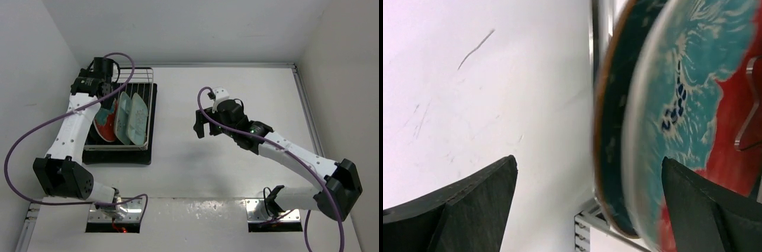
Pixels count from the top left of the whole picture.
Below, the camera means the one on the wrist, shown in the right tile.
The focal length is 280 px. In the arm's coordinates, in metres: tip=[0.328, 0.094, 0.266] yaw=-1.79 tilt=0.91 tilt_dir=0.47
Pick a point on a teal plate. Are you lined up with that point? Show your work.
Teal plate: at (616, 100)
Going straight down, the gripper lands at: (595, 160)
Offset right in the picture: about 0.007 m
Offset up in the picture: about 0.032 m
Picture right, in the arm's axes = (cos(yaw), sin(yaw)) = (cos(-1.79), sin(-1.79)) = (-0.217, -0.976)
Picture up, in the arm's axes = (-sin(yaw), cos(yaw)) = (0.976, -0.217)
Move = offset right * picture right + offset up * picture up = 0.007 * (-0.217, -0.976) + 0.032 * (0.976, -0.217) = (0.030, -0.014) m
New position = tip + move = (0.328, 0.094) + (0.030, -0.014) = (0.358, 0.080) m
Length of the move = sqrt(0.030^2 + (-0.014)^2) = 0.033 m
Lined up (within 0.02 m)? 0.033 >= 0.02, so no
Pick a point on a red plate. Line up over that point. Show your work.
Red plate: at (704, 86)
Going straight down, the gripper lands at: (595, 160)
Offset right in the picture: about 0.026 m
Offset up in the picture: about 0.036 m
Picture right, in the arm's axes = (cos(yaw), sin(yaw)) = (cos(-1.79), sin(-1.79)) = (-0.217, -0.976)
Picture up, in the arm's axes = (-sin(yaw), cos(yaw)) = (0.976, -0.217)
Move = offset right * picture right + offset up * picture up = 0.026 * (-0.217, -0.976) + 0.036 * (0.976, -0.217) = (0.029, -0.033) m
New position = tip + move = (0.328, 0.094) + (0.029, -0.033) = (0.357, 0.061) m
Length of the move = sqrt(0.029^2 + (-0.033)^2) = 0.044 m
Lined up to begin with (within 0.02 m)? 0.044 >= 0.02, so no
